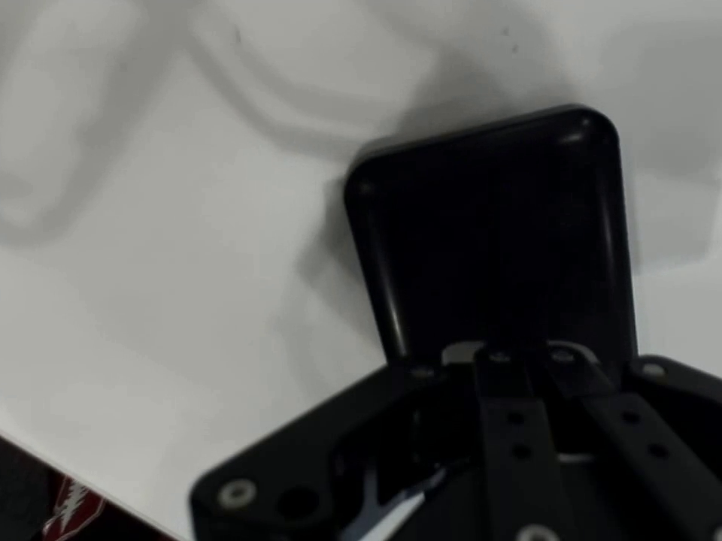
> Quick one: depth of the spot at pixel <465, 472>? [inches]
3.7 inches or so.
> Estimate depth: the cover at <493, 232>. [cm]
Estimated at 16.9 centimeters.
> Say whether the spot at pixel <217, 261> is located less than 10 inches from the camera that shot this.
Yes
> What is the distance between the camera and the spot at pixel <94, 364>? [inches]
The camera is 8.1 inches from the spot at pixel <94, 364>.
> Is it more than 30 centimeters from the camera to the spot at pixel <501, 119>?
No
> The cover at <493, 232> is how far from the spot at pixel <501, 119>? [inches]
Somewhere around 1.4 inches.
